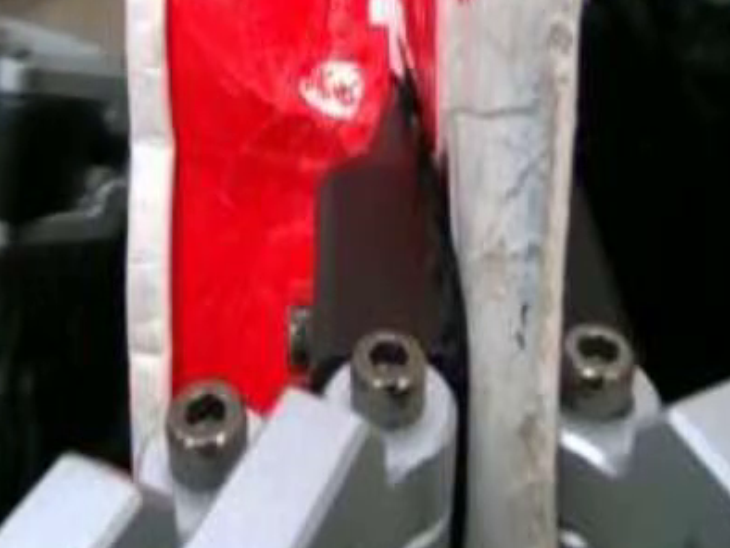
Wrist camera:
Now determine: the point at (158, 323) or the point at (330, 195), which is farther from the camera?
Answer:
the point at (158, 323)
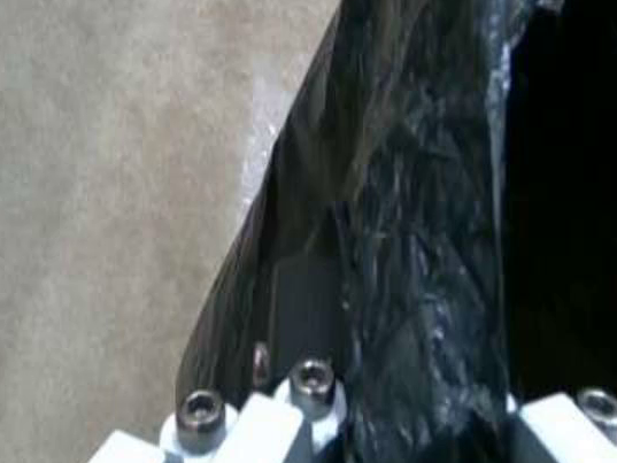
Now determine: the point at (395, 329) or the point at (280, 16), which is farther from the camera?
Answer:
the point at (280, 16)
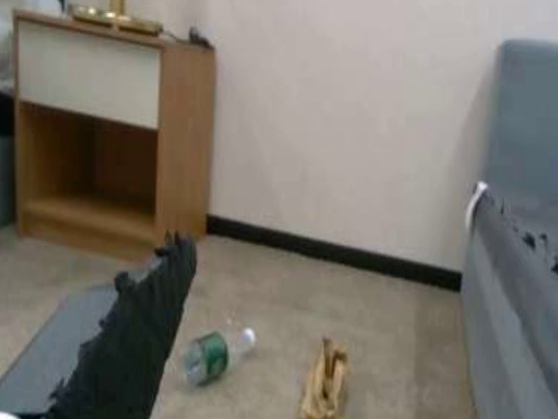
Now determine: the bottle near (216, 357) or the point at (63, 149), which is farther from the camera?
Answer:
the point at (63, 149)
